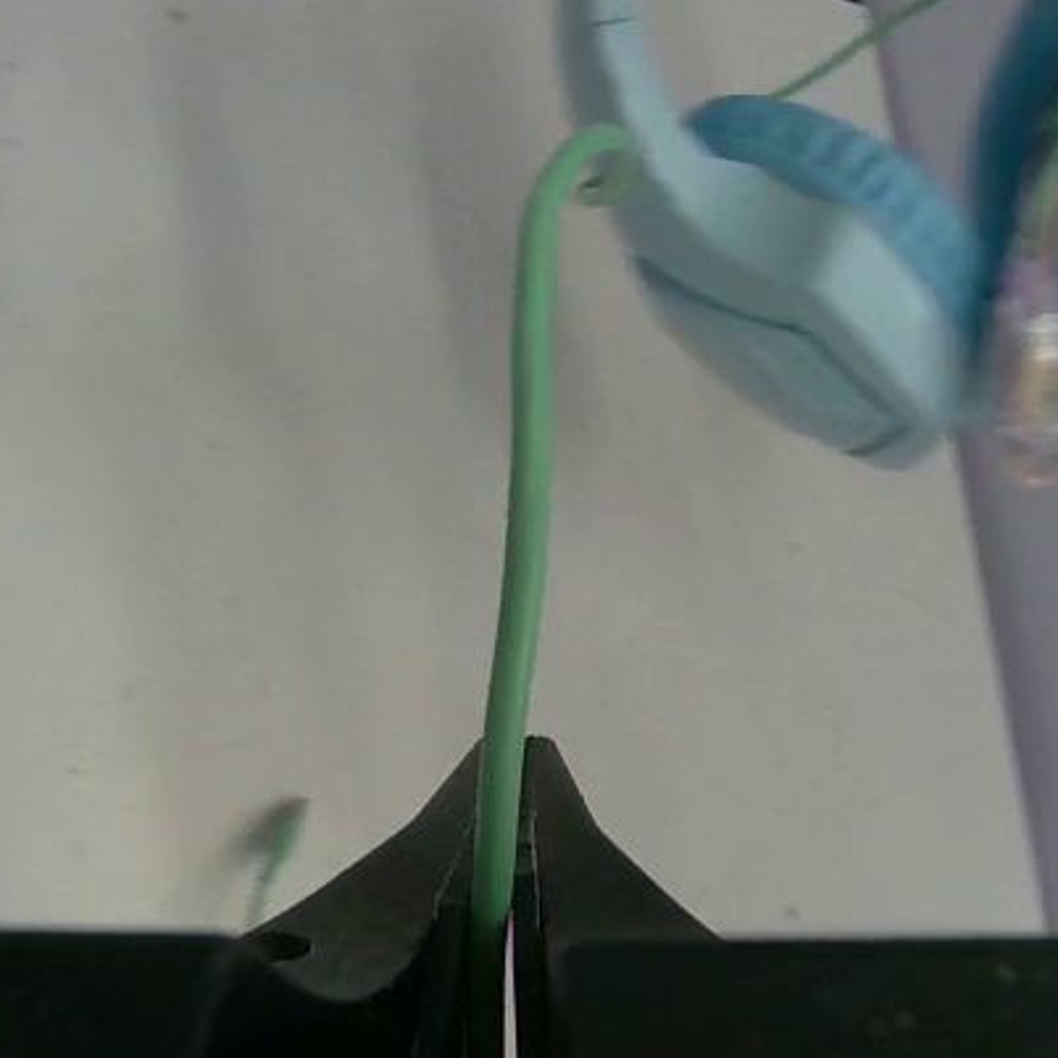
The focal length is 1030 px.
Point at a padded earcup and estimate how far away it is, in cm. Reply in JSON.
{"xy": [817, 153], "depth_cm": 24.5}
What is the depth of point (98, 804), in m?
0.390
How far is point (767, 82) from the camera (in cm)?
66.4
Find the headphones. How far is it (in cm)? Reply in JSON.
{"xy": [806, 259], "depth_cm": 24.6}
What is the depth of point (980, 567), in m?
0.695
